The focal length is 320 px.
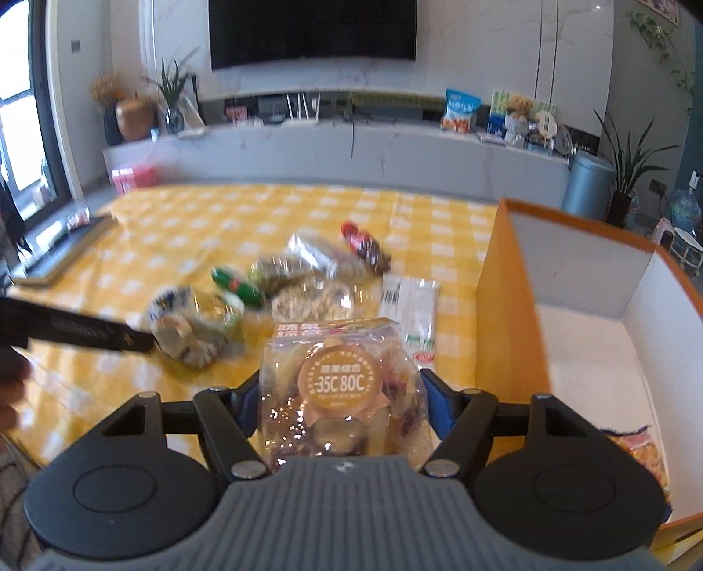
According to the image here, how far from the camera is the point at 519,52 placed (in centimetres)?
121.5

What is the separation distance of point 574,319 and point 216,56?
2127 millimetres

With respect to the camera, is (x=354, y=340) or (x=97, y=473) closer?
(x=97, y=473)

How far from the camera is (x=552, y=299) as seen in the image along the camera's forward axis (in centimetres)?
32.1

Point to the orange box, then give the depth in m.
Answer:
(501, 308), 0.223 m

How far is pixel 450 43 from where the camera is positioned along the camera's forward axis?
4.230 ft

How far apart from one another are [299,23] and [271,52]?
0.235m

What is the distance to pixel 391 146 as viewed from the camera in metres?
1.524

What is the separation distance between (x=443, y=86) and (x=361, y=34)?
0.517 m

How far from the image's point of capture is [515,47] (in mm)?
1200

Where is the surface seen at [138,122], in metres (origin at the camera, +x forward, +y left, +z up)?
(1.713, 1.449, 1.209)

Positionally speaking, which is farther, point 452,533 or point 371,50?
point 371,50

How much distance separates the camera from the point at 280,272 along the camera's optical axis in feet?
1.013

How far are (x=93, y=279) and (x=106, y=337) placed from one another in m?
0.312

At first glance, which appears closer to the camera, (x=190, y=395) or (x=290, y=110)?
(x=190, y=395)

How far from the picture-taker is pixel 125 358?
266mm

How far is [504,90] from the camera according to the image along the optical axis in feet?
4.534

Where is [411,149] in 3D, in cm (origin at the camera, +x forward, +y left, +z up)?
(150.8, -32.4, 73.3)

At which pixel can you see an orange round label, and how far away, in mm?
[341, 387], 111 mm
